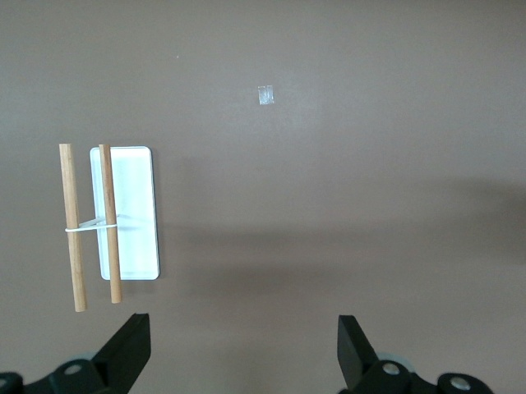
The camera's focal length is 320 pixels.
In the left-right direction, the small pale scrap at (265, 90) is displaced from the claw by 1.0 centimeters to the right.
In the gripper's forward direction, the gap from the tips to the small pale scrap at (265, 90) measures 39.2 centimeters.
